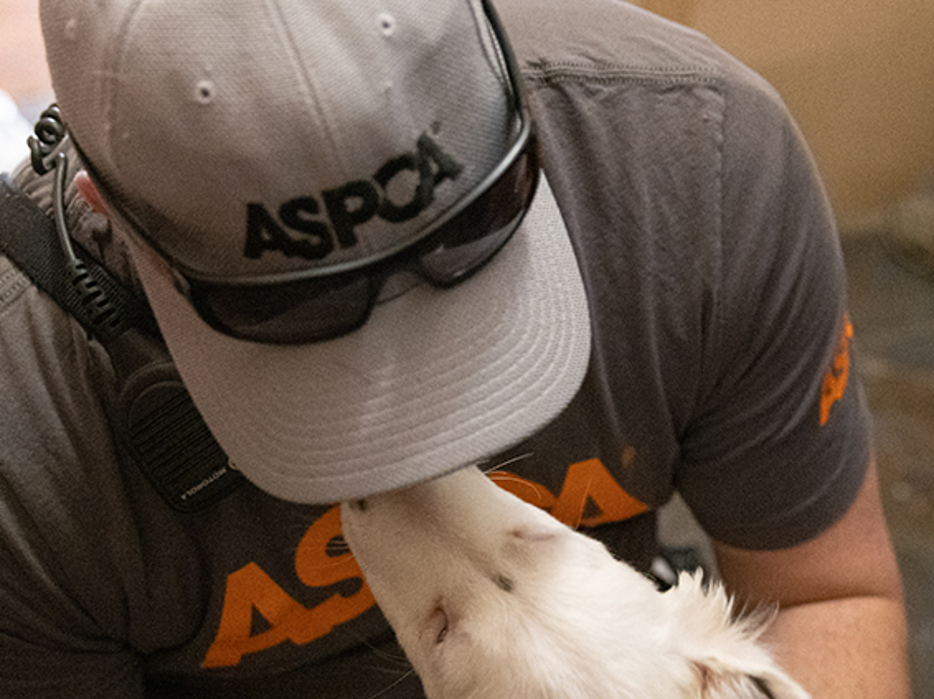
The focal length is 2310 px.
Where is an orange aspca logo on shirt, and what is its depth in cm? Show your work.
Location: (342, 567)
Endpoints: (218, 627), (616, 482)
Size in pixels = sqrt((616 - 218)^2 + (627 - 482)^2) = 424 px
Physical size: about 21.9 cm
Depth = focal length * physical size / size in pixels = 2310 * 21.9 / 424 = 119.3 cm
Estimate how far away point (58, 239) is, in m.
1.109
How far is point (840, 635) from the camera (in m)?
1.350
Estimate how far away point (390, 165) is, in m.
0.984
